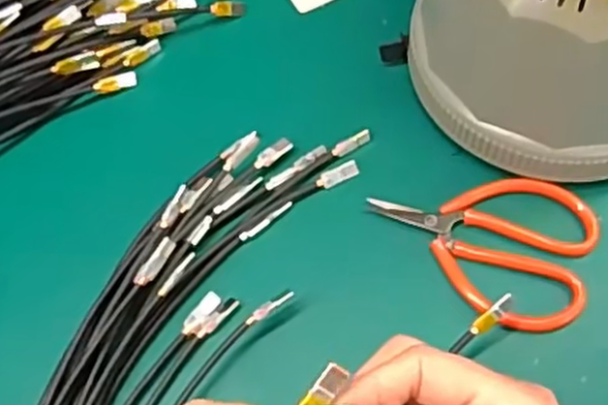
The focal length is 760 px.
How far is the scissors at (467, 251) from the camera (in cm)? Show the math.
Edges: (366, 200), (596, 245)
Real size parallel to the image plane ≈ 11.7 cm
Size in pixels = sqrt((596 - 366)^2 + (245 - 200)^2) = 234 px
Distance = focal length * real size / size in pixels = 760 * 11.7 / 234 = 38.0 cm
